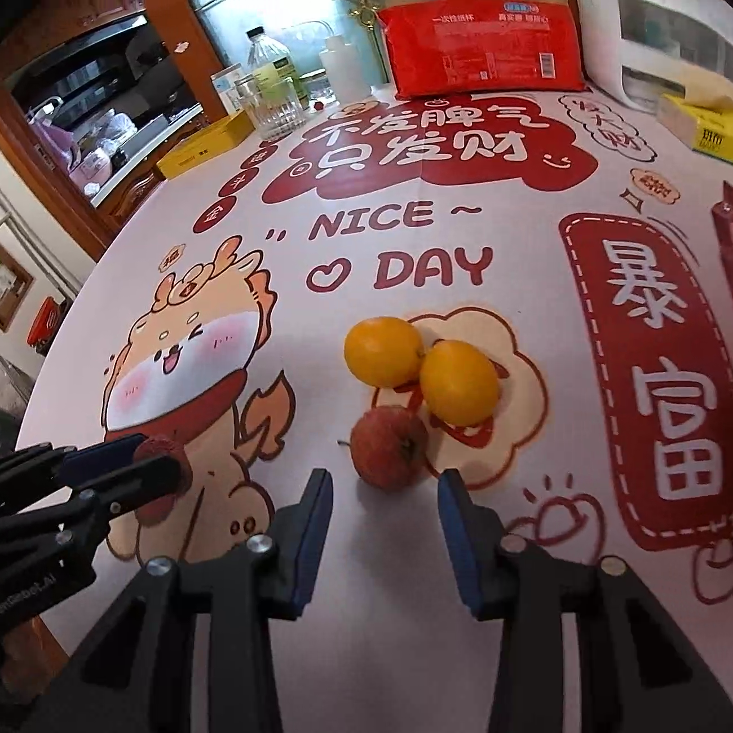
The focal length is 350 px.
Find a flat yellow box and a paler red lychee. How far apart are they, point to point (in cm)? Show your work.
Flat yellow box: pixel (203, 150), depth ≈ 43.6 cm
Paler red lychee: pixel (388, 448), depth ≈ 12.4 cm
Gap across the image ≈ 54.3 cm
Depth gap = 43.6 - 12.4 = 31.2 cm
Distance = sqrt(gap across the image^2 + depth gap^2) = sqrt(54.3^2 + 31.2^2) = 62.6 cm
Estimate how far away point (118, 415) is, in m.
0.211
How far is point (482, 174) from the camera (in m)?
0.229
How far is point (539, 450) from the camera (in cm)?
13.4
